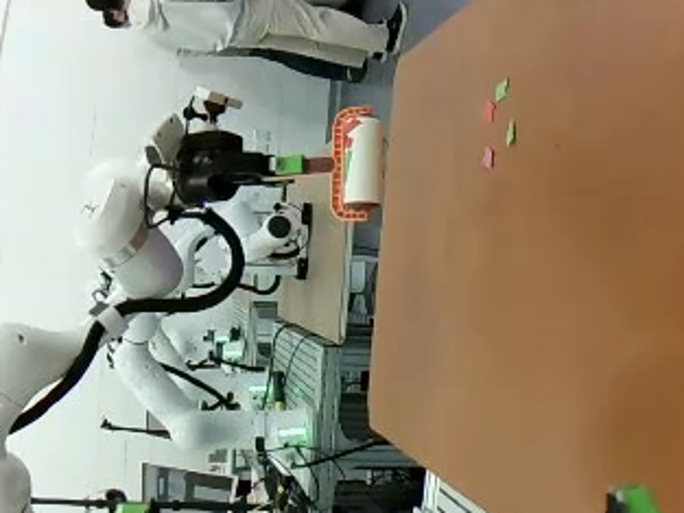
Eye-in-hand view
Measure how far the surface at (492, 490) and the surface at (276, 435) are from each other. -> 1.6 m.
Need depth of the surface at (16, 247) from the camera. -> 3.7 m.
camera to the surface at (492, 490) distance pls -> 0.8 m.
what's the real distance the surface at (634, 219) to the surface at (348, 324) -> 1.5 m.
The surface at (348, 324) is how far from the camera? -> 2.0 m.
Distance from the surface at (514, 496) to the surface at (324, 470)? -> 1.3 m.
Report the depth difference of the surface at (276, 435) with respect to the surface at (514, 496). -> 1.6 m.
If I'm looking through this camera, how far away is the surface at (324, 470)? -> 2.0 m.
